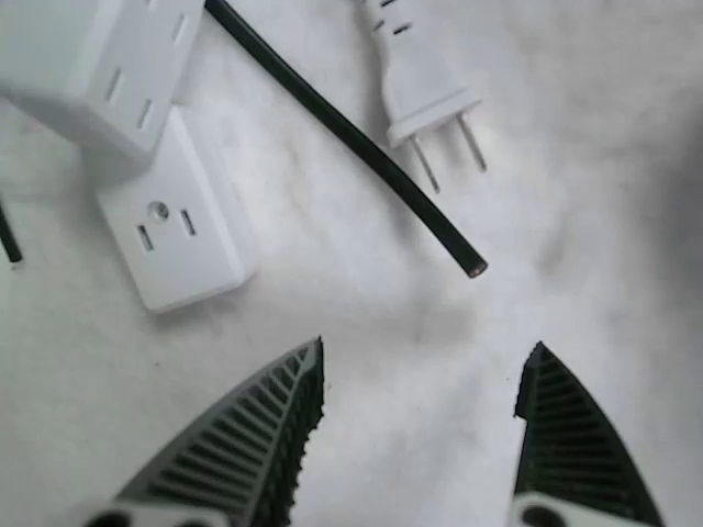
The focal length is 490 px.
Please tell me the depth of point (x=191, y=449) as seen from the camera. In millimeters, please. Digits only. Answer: 89
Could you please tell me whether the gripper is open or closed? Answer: The gripper is open.
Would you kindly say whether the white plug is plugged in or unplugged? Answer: Unplugged
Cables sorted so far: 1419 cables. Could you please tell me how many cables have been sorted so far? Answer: So far, 1419 cables have been sorted.
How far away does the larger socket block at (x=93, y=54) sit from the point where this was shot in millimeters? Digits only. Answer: 92
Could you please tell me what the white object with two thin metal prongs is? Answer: An electrical plug
